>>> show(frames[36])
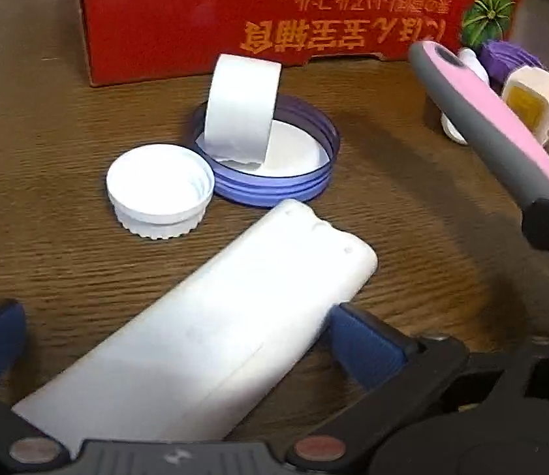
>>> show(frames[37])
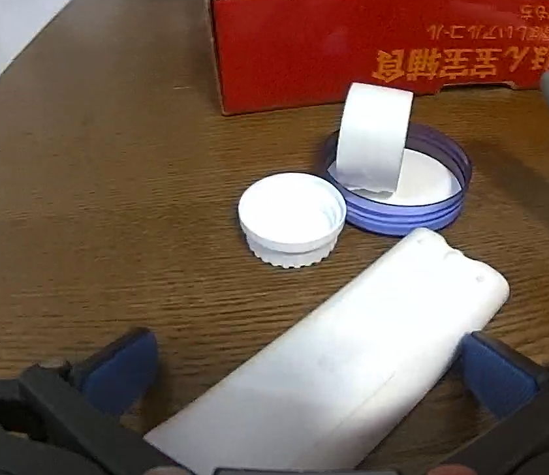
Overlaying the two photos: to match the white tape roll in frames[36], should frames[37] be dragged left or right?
left

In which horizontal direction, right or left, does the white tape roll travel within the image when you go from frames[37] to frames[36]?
left

